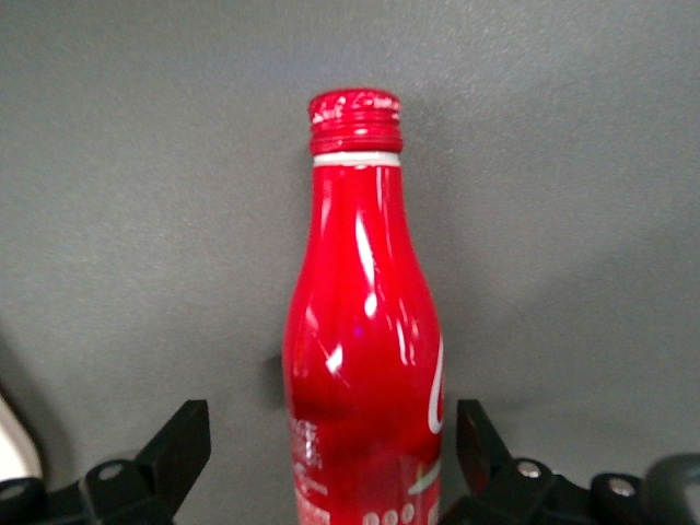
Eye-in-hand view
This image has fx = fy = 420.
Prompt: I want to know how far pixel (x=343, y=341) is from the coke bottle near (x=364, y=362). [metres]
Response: 0.008 m

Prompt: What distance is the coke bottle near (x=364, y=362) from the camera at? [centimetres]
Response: 11.5 cm

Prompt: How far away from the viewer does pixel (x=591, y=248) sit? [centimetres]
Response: 15.6 cm

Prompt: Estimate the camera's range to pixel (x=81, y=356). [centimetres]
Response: 16.8 cm

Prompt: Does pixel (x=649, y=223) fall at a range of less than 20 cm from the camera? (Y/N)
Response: Y

